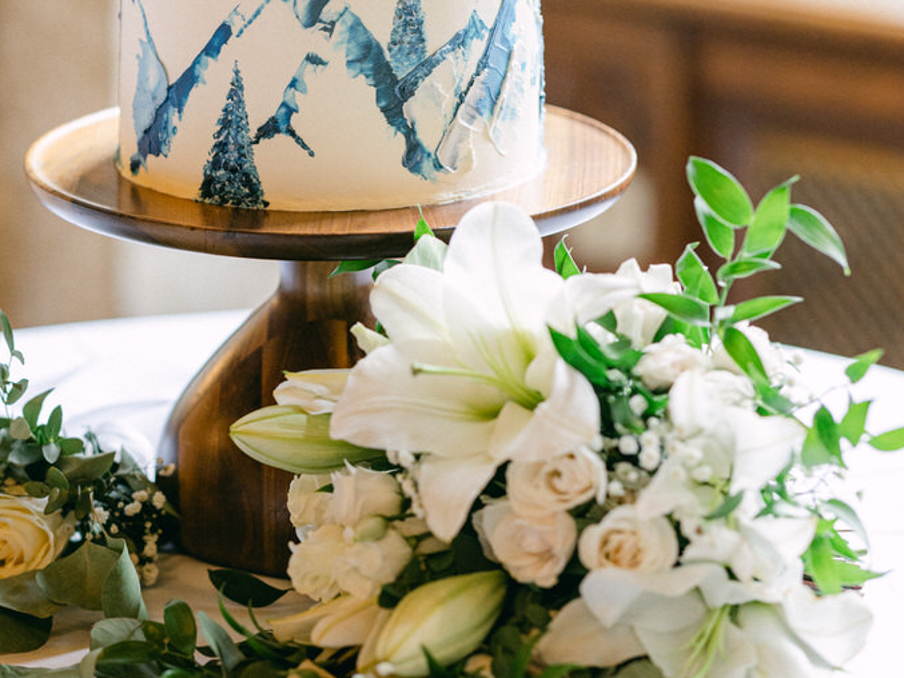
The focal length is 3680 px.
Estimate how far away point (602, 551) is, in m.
1.572
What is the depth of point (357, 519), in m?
1.640
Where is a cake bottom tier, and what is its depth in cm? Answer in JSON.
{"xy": [331, 42], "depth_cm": 176.9}
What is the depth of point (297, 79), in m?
1.776
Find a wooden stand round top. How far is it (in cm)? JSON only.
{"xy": [309, 231], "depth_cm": 173.9}
